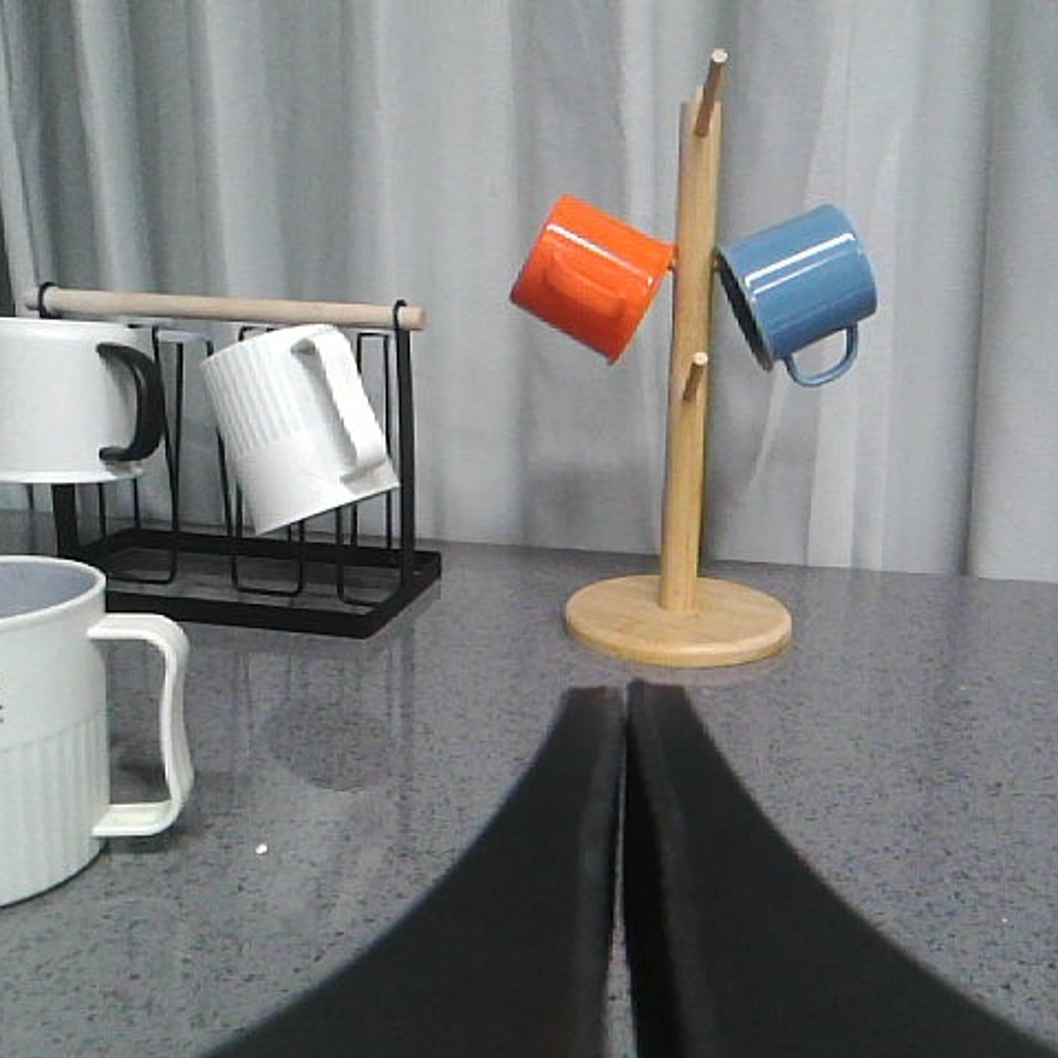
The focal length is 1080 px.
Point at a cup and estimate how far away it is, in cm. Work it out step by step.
Location: (20, 730)
Edge pixels: (57, 558), (57, 887)
Apparent size = 887 - 558 = 329 px
Actual size: about 11.0 cm
Distance = focal length * actual size / apparent size = 1080 * 11.0 / 329 = 36.1 cm
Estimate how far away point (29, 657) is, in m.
0.335
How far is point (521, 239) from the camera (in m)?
0.756
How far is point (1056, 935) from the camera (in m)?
0.357
